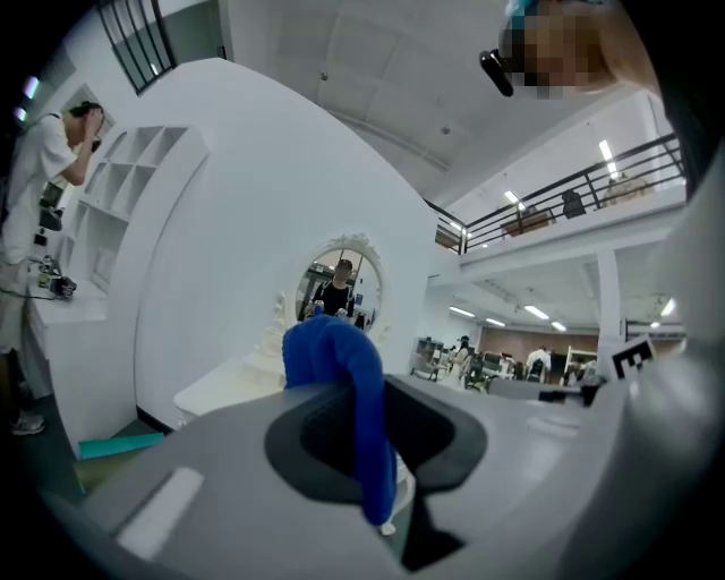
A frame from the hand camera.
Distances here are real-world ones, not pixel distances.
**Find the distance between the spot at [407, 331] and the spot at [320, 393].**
The spot at [407, 331] and the spot at [320, 393] sit about 99.8 cm from each other.

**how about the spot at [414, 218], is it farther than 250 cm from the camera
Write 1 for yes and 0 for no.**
0

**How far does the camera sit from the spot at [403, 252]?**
The spot at [403, 252] has a depth from the camera of 105.7 cm.

